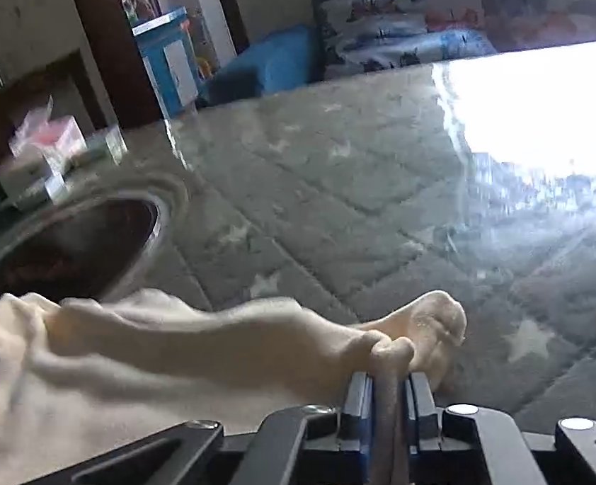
pixel (172,172) range from camera	0.510 meters
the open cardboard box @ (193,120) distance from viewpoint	not found
which nearer pixel (559,134) or pixel (322,347)	pixel (322,347)
